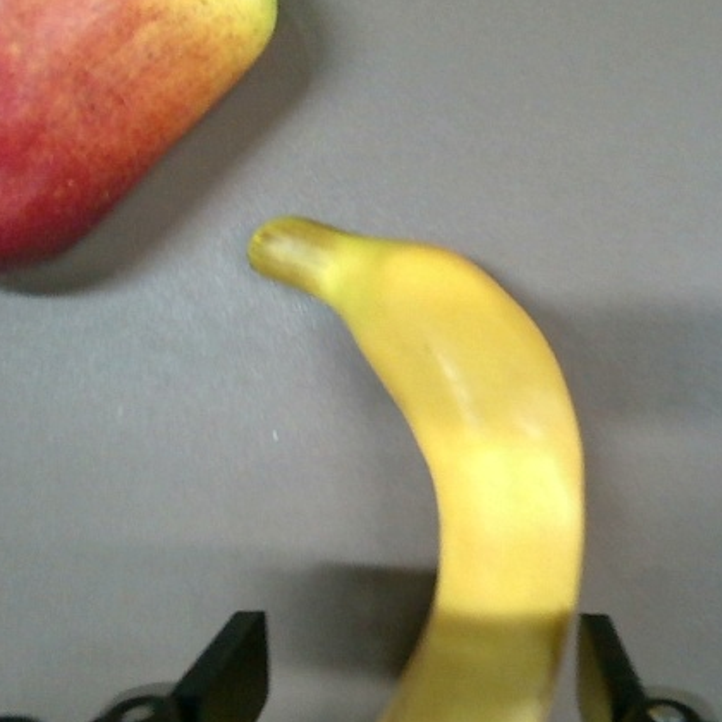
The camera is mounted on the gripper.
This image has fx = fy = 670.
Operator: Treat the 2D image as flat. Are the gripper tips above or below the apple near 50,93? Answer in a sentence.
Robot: In the 2D image, the gripper tips are below the apple near 50,93.
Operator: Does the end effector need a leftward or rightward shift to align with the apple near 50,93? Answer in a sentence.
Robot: From the hand's current position, the apple near 50,93 is to the left.
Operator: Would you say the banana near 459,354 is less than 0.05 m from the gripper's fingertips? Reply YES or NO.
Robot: NO
